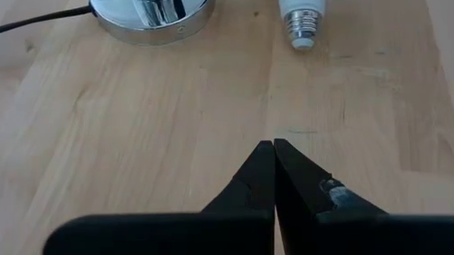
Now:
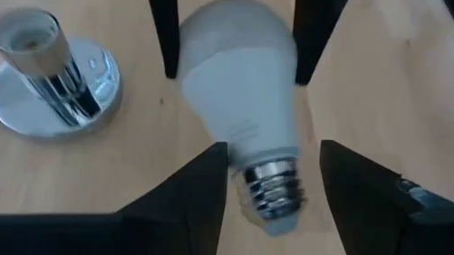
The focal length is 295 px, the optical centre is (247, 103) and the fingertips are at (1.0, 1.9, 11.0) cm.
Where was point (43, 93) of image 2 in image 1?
out of view
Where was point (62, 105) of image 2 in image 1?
[154, 3]
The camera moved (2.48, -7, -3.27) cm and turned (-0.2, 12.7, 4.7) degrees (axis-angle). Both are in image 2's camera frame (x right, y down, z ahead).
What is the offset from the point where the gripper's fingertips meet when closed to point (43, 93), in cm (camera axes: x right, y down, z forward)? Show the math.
In image 1: out of view, so can't triangulate
Depth: about 22.2 cm
Right of the camera: about -15.6 cm
Down from the camera: about -0.8 cm
From the fingertips = (right, down, depth) - fingertips = (-15.6, -0.8, 22.2) - (1.0, 1.9, 11.0) = (-16.6, -2.7, 11.2) cm
Between the fingers? no
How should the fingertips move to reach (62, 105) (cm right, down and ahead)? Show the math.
In image 1: (154, 3)
Lens distortion: small
Corrected for the turn = (154, 3) rotated by (0.2, -12.7, -4.7) degrees = (66, 3)
Parallax in y = 3 - 105 = -102 px
Pixels from centre = 3 - 103 = -100 px
Depth = (focal length * move down - pixels from centre * move ahead) / parallax = (295 * (-7) - (-100) * (-3.27)) / (-102) = (-2065 - 327) / (-102) = -2392 / (-102) = 23.5 cm
Right of the camera = (x - centre x) * depth / focal length = (62 - 247) * 23.5 / 295 = -14.7 cm
Down from the camera = (y - centre y) * depth / focal length = (105 - 103) * 23.5 / 295 = 0.2 cm
From the fingertips = (right, down, depth) - fingertips = (-14.7, 0.2, 23.5) - (1.0, 1.9, 11.0) = (-15.7, -1.7, 12.5) cm
Between the fingers? no
